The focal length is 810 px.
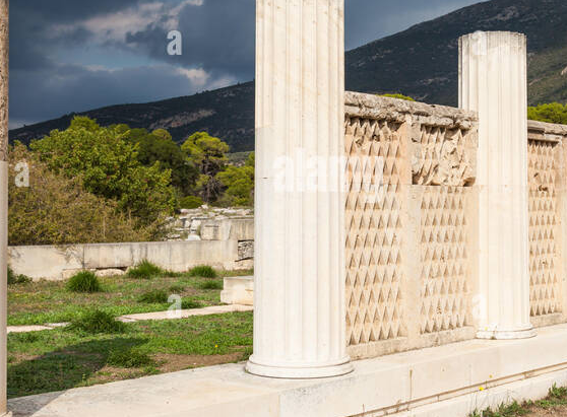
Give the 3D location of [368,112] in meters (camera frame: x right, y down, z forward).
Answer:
(0.68, -0.76, 6.40)

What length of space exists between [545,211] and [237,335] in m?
3.75

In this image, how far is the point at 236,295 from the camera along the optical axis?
43.0 ft

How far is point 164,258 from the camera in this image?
19.7 metres

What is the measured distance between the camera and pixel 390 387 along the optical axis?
588 centimetres

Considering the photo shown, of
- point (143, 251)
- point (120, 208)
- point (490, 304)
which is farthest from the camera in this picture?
point (120, 208)

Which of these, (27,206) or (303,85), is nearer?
(303,85)

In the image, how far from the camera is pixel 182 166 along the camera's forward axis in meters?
62.1

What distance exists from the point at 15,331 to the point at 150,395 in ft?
17.2

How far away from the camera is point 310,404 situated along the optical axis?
533 cm

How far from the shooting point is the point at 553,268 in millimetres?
8528

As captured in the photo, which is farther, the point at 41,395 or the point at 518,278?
the point at 518,278

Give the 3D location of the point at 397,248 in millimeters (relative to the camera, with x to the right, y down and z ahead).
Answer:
(949, 329, 6632)

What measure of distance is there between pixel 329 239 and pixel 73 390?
1.98m

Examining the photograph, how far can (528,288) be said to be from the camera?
761 centimetres

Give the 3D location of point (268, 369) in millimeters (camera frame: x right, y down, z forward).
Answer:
(-97, 1110, 5538)

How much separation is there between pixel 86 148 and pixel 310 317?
23.5m

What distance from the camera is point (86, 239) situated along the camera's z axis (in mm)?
20166

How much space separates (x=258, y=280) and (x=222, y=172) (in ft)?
222

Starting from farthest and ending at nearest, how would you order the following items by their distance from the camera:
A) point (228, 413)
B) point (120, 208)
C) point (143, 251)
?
point (120, 208), point (143, 251), point (228, 413)

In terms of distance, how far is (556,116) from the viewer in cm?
6340

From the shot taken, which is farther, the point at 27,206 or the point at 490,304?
the point at 27,206

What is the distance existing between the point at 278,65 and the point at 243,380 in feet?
7.14
